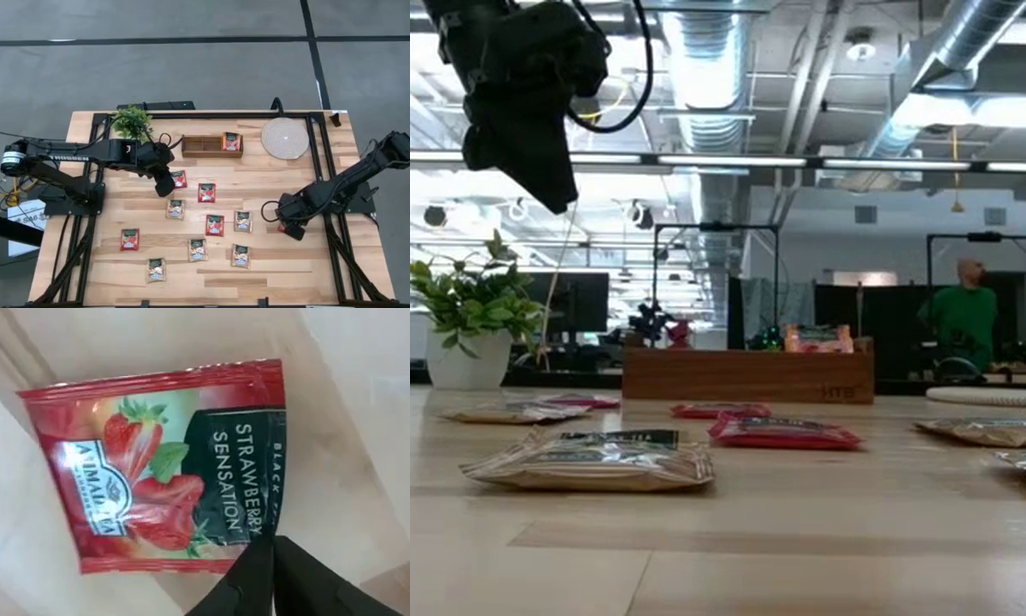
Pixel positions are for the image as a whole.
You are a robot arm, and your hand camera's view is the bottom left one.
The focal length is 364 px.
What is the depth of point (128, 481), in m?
0.107
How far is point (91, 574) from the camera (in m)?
0.133
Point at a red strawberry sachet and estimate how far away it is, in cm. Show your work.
Location: (169, 473)
Edge pixels: (58, 489), (283, 460)
Apparent span = √((283 − 58)² + (489 − 460)²) = 227 px
Physical span ≈ 6.8 cm
Distance = focal length × physical span / apparent span = 364 × 6.8 / 227 = 10.9 cm
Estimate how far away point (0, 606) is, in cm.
14.0
